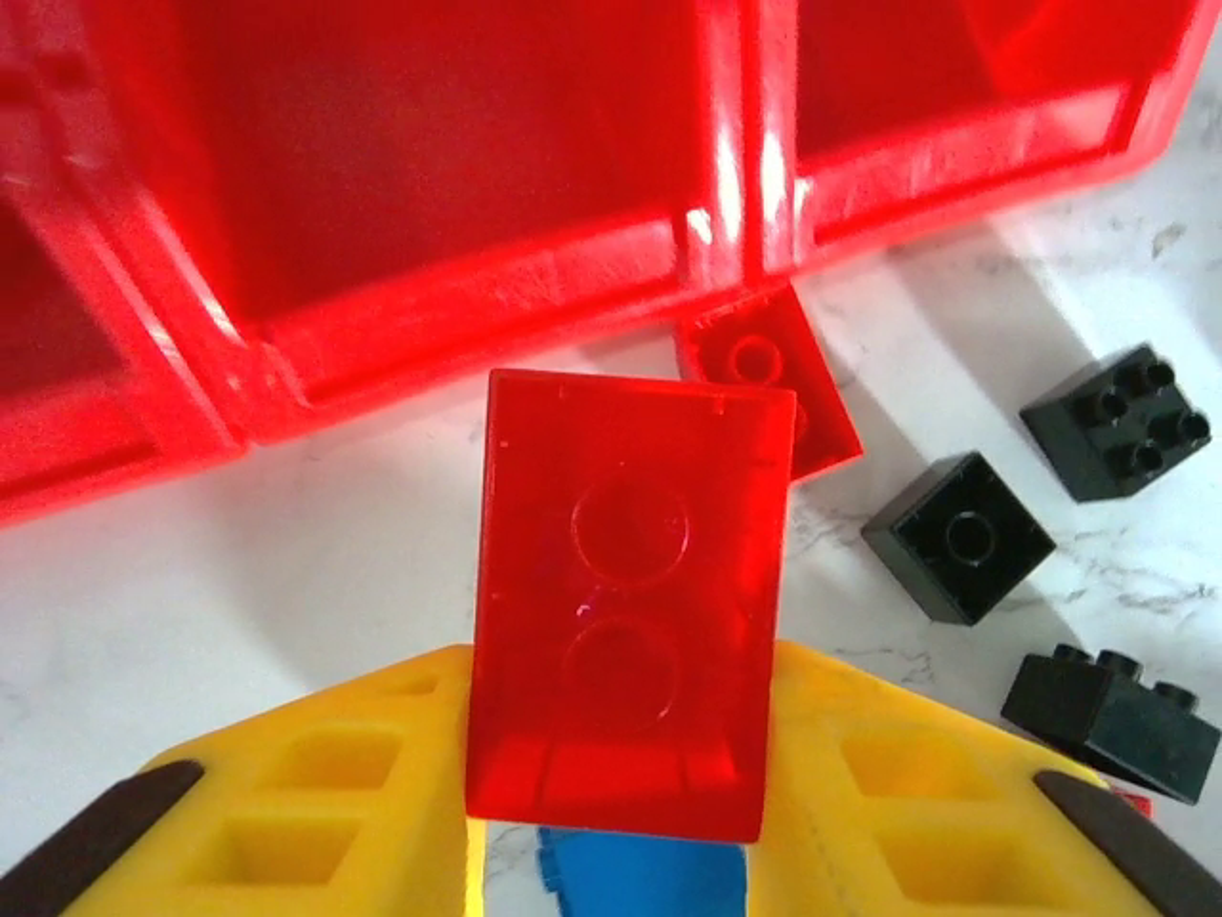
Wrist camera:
The translucent red lego at pixel 631,602: how wide, in inches?
Answer:
1.2 inches.
Whats the length of the translucent red lego at pixel 631,602
I need it in inches.
Answer:
1.9 inches.
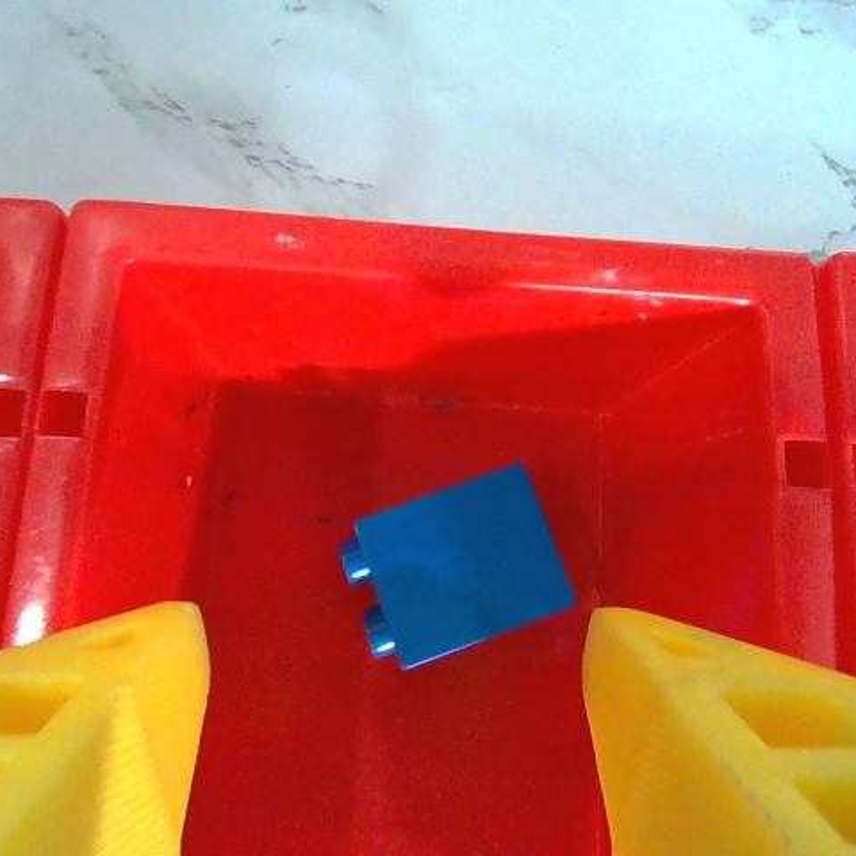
The small blue plastic brick at pixel 460,566: how wide, in inches?
Answer:
1.5 inches.
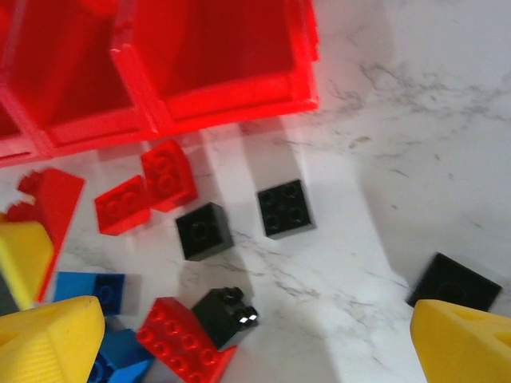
The black brick at pixel 227,313: how wide, in inches?
Answer:
1.2 inches.
